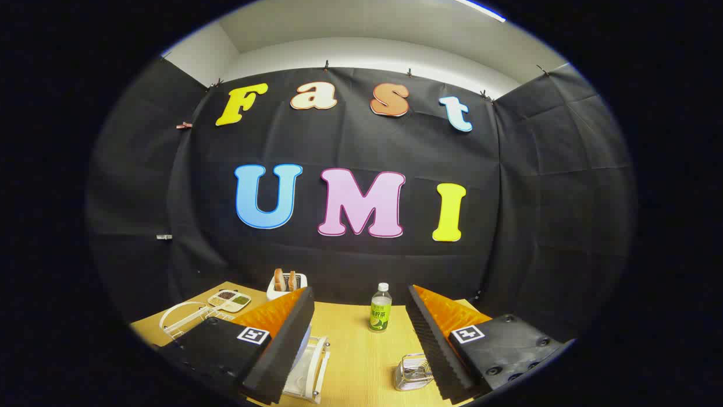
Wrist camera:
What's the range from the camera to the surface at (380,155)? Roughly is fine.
789 millimetres
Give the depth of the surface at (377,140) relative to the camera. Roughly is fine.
794 millimetres
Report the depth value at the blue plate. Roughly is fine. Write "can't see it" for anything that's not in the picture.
can't see it
